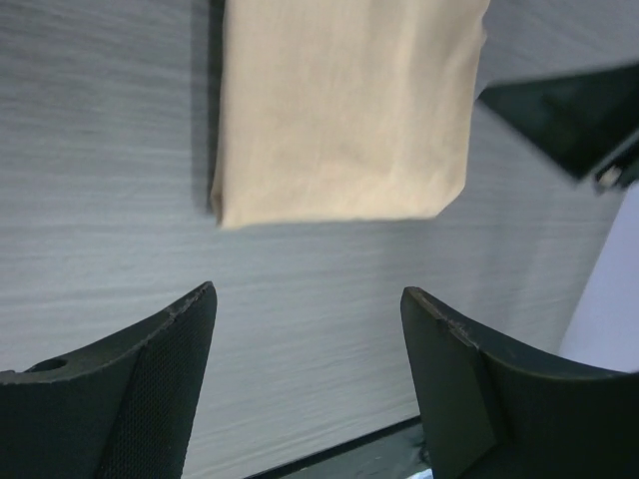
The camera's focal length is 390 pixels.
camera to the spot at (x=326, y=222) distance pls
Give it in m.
0.344 m.
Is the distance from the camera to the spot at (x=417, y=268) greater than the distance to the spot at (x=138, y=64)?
Yes.
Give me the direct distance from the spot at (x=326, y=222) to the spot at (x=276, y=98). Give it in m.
0.125 m.
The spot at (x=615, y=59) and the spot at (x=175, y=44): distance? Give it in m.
0.541 m.
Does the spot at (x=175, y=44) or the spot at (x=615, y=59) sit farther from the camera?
The spot at (x=615, y=59).
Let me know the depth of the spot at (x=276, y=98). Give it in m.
0.250 m.
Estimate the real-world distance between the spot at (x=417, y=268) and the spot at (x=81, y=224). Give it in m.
0.323 m.
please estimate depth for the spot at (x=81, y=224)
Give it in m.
0.243 m.
